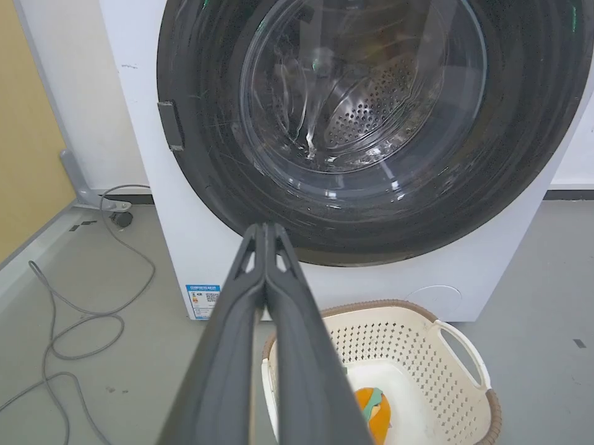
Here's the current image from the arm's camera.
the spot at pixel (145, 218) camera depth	1.035 meters
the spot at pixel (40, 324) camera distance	0.679 meters
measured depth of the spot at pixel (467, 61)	0.381 meters
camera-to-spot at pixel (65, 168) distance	0.938 meters
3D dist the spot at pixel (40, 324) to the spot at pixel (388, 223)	0.827 meters
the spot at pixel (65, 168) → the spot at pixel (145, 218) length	0.305 meters
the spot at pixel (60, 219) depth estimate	0.960 meters
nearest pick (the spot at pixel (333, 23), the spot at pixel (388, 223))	The spot at pixel (333, 23)
